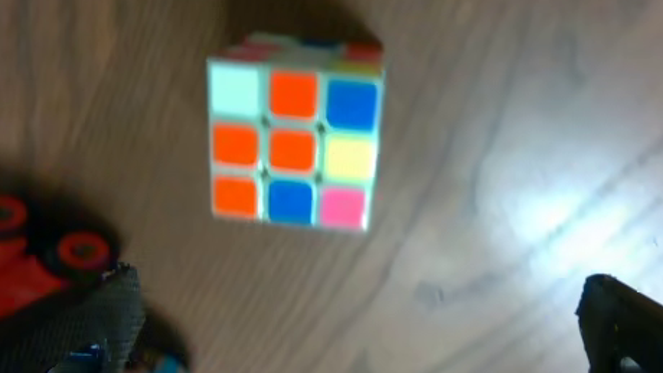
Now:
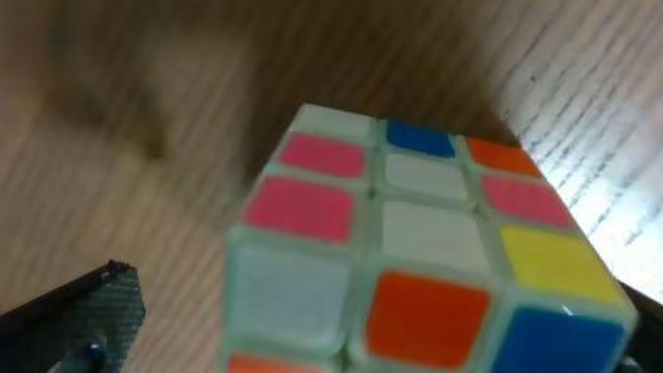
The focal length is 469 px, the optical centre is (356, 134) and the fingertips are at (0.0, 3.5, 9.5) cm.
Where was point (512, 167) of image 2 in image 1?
[366, 50]
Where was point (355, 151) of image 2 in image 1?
[277, 48]
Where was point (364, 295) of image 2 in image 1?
[266, 85]
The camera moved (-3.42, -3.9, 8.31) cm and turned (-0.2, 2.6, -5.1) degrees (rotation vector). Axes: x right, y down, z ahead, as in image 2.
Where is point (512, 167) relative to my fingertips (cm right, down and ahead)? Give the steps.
Same point in image 1: (366, 50)
Lens distortion: small
Without the rotation = (366, 50) rotated by (0.2, -2.6, 5.1) degrees = (352, 49)
Disparity in x = 352 − 512 = -160 px
Pixels from centre = 352 − 356 = -4 px
Depth = (focal length × move right − pixels from centre × move ahead) / disparity = (469 × (-3.42) − (-4) × 8.31) / (-160) = (-1603.98 − (-33.24)) / (-160) = -1570.74 / (-160) = 9.8 cm
Right of the camera = (x − centre x) × depth / focal length = (512 − 356) × 9.8 / 469 = 3.3 cm
Down from the camera = (y − centre y) × depth / focal length = (167 − 134) × 9.8 / 469 = 0.7 cm
Offset = (right, down, depth) − fingertips = (3.3, 0.7, 9.8) − (0.0, 3.5, 9.5) = (3.3, -2.8, 0.3) cm
Between the fingers? no
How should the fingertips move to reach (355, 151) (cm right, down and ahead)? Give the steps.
Same point in image 1: (277, 48)
Lens distortion: small
Without the rotation = (277, 48) rotated by (0.2, -2.6, 5.1) degrees = (263, 38)
Disparity in y = 38 − 151 = -113 px
Pixels from centre = 38 − 134 = -96 px
Depth = (focal length × move down − pixels from centre × move ahead) / disparity = (469 × (-3.9) − (-96) × 8.31) / (-113) = (-1829.1 − (-797.76)) / (-113) = -1031.34 / (-113) = 9.1 cm
Right of the camera = (x − centre x) × depth / focal length = (355 − 356) × 9.1 / 469 = 0.0 cm
Down from the camera = (y − centre y) × depth / focal length = (151 − 134) × 9.1 / 469 = 0.3 cm
Offset = (right, down, depth) − fingertips = (0.0, 0.3, 9.1) − (0.0, 3.5, 9.5) = (0.0, -3.2, -0.4) cm
Between the fingers? no
